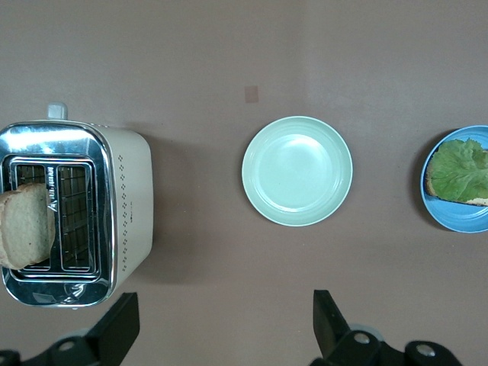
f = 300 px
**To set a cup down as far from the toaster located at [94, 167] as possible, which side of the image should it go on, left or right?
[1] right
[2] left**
1

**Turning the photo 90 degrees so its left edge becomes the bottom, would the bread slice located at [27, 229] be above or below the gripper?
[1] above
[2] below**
2

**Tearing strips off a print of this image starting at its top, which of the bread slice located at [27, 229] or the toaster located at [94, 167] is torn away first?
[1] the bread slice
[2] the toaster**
2

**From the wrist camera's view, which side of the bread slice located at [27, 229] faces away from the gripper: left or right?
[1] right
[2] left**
2

